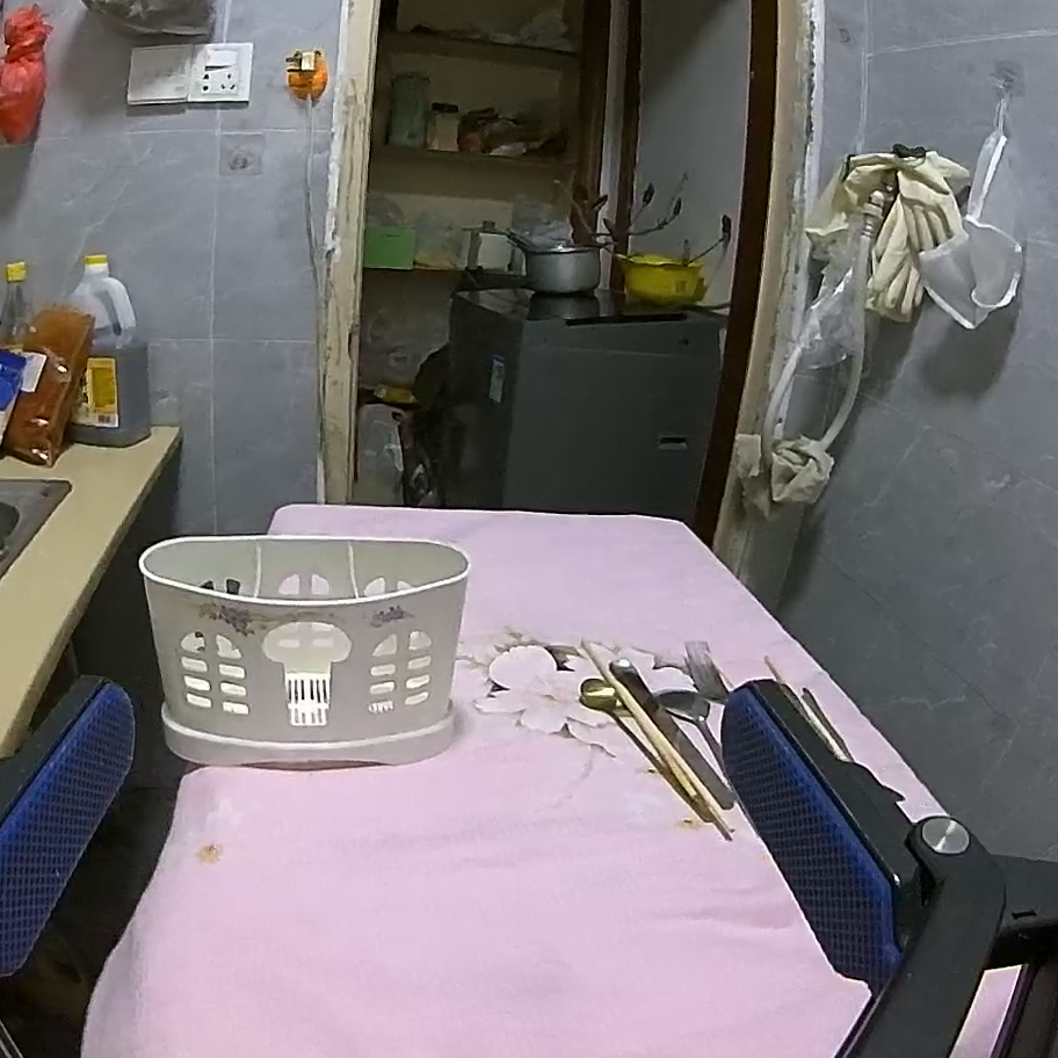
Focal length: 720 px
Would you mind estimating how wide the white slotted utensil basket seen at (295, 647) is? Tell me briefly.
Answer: Best guess: 17.3 cm.
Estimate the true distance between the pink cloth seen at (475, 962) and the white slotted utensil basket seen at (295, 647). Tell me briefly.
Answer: approx 18.8 cm
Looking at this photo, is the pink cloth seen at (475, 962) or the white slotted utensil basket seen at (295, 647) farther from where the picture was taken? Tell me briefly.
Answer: Looks like the white slotted utensil basket.
